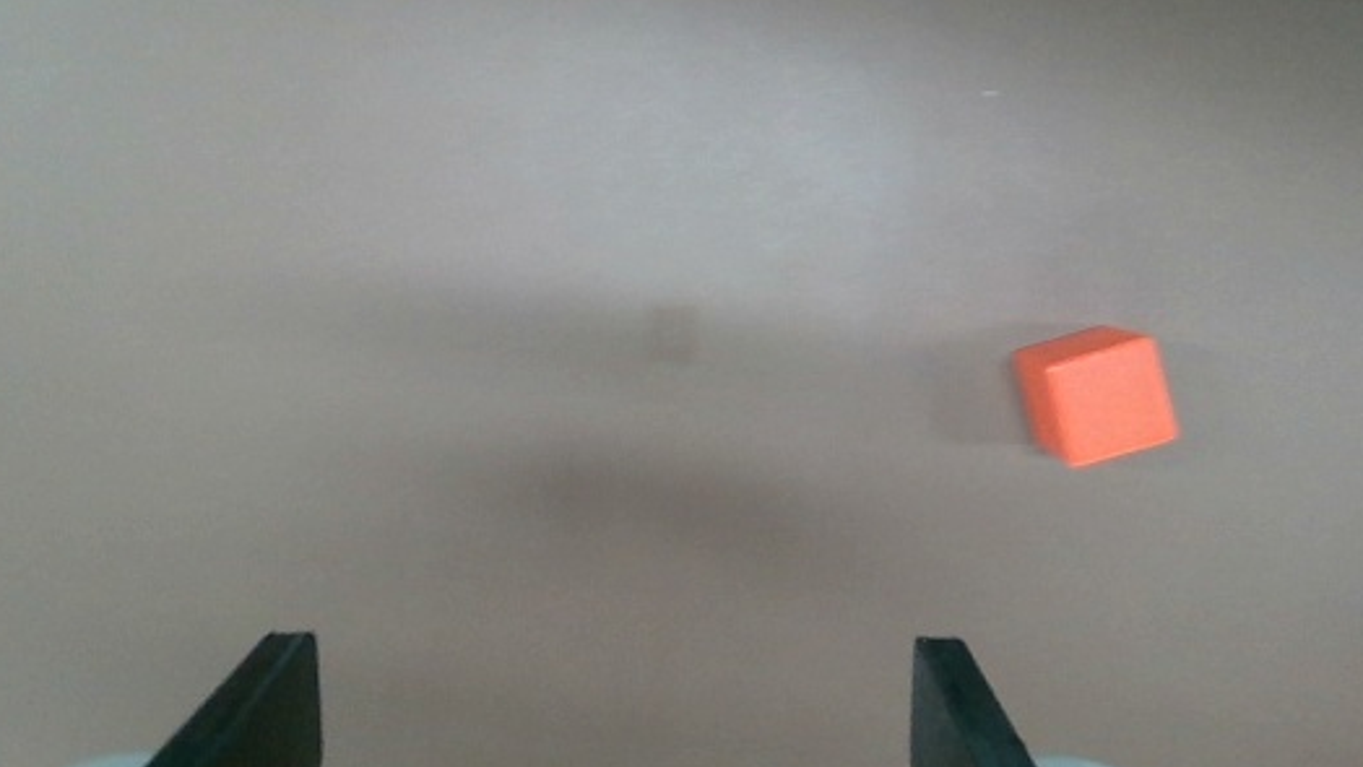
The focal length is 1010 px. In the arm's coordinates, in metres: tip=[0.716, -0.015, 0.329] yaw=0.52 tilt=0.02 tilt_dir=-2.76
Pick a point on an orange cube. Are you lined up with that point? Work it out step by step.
Orange cube: pixel (1093, 386)
Where the gripper would land: (678, 346)
Offset right in the image ≈ 0.187 m
Offset up in the image ≈ -0.014 m
Image right, in the arm's axes = (cos(yaw), sin(yaw)) = (cos(0.52), sin(0.52)) = (0.868, 0.497)
Image up, in the arm's axes = (-sin(yaw), cos(yaw)) = (-0.497, 0.868)
Move = offset right × image right + offset up × image up = 0.187 × (0.868, 0.497) + (-0.014) × (-0.497, 0.868) = (0.169, 0.081) m
Target = tip + move = (0.716, -0.015) + (0.169, 0.081) = (0.885, 0.066) m
Distance to move = √(0.169² + 0.081²) = 0.187 m
Lined up (within 0.02 m)? 0.187 ≥ 0.02, so no
